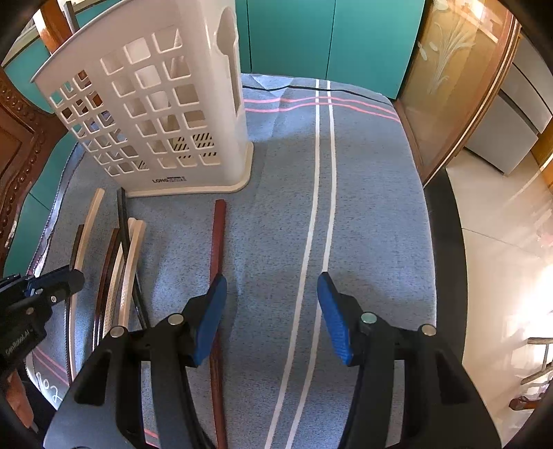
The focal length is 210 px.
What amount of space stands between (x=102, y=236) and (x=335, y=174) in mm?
217

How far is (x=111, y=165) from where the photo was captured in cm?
13.5

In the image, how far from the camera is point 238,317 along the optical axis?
12.4cm

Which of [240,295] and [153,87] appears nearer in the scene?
[153,87]

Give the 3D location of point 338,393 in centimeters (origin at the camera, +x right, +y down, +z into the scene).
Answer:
(3.9, 10.3, 9.4)

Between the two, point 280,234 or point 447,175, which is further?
point 447,175

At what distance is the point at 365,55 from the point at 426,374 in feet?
4.037

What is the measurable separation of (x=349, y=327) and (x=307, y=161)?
5.27 inches

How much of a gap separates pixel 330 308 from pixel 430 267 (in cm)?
9.0

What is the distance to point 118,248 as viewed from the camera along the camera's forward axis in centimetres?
14.6

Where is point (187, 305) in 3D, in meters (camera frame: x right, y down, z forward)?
(-0.039, 0.036, 0.084)

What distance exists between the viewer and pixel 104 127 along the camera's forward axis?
98mm

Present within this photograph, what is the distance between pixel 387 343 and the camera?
0.059 meters

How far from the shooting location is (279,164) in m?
0.173

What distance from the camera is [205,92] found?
0.293 feet

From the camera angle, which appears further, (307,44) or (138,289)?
(307,44)

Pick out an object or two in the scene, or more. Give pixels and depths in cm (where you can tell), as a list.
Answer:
- white lattice utensil holder (156, 117): 10.0 cm
- glass-and-wood panel (456, 79)
- striped blue cloth (363, 207): 14.7 cm
- red-brown chopstick (218, 242): 14.5 cm

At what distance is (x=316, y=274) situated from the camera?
0.133m
